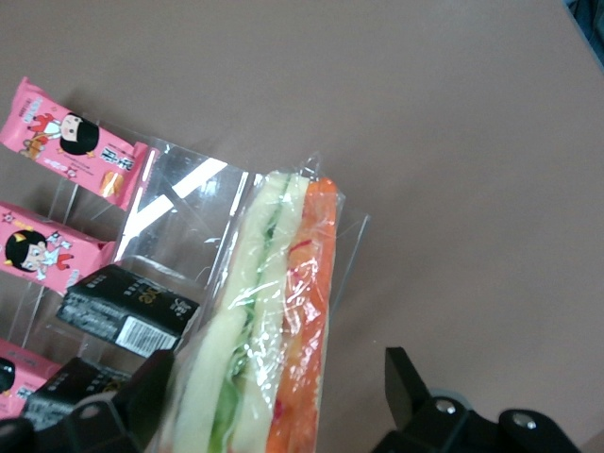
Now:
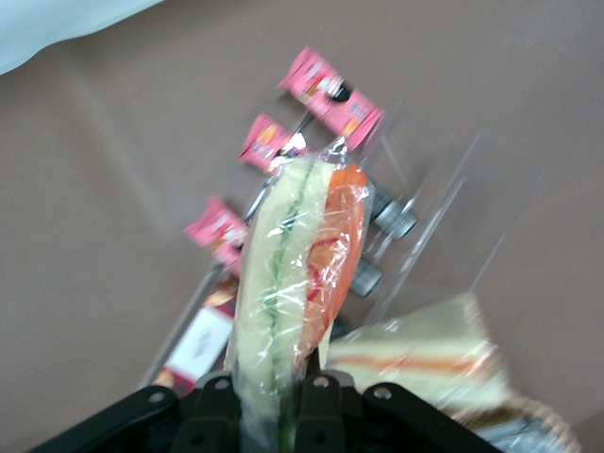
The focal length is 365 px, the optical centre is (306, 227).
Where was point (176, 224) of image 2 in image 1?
out of view
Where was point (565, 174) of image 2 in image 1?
[462, 170]
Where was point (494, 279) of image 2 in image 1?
[393, 327]
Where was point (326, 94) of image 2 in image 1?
[60, 144]
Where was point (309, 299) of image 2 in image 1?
moved
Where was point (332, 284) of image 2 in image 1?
moved
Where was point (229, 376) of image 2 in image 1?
on the gripper
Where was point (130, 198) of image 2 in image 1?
out of view
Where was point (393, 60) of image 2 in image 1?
[188, 64]
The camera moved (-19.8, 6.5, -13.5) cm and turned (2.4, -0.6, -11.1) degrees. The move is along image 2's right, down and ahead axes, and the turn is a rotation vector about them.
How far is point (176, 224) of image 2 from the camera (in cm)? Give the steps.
Match in image 1: out of view, so can't triangulate
Depth by eye ≈ 48.4 cm
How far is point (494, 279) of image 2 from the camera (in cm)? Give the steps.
Match in image 1: (393, 327)
Lens distortion: small
Corrected for the turn = (393, 327) rotated by (-2.4, 0.6, 11.1) degrees = (375, 359)
Parallax in x = 375 - 494 = -119 px
Pixels from centre = 375 - 306 = 69 px
Depth = (focal length · move right - pixels from centre · move ahead) / parallax = (365 · (-19.8) - 69 · (-13.5)) / (-119) = (-7227 - (-931.5)) / (-119) = -6295.5 / (-119) = 52.9 cm
